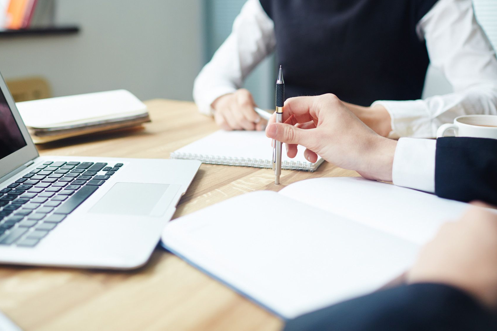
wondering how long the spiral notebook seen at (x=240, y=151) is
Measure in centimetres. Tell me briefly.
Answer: 20.9 cm, roughly.
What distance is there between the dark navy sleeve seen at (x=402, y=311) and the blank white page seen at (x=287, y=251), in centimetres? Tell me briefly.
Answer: That's roughly 11.7 cm.
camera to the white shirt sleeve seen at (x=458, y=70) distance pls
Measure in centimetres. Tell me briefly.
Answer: Roughly 105.5 cm.
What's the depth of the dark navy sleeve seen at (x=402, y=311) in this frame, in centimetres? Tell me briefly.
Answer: 41.0 cm, roughly.
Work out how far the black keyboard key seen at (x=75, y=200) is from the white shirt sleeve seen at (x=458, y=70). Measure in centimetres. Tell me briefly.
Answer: Looks like 75.7 cm.
